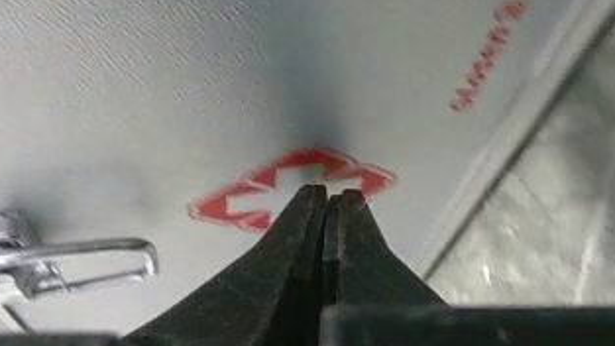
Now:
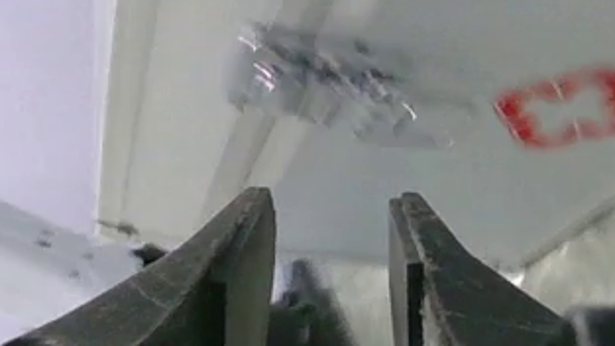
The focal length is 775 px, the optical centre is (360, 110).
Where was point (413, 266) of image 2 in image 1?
on the gripper
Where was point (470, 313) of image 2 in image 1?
on the gripper
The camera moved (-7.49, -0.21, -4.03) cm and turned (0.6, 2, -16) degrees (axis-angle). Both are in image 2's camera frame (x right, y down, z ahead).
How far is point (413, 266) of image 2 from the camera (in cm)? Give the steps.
Match in image 1: it moves with the camera, so can't triangulate
Depth by eye ~ 10.6 cm
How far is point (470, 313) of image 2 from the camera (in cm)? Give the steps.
Match in image 1: it moves with the camera, so can't triangulate
Depth by eye ~ 8.4 cm
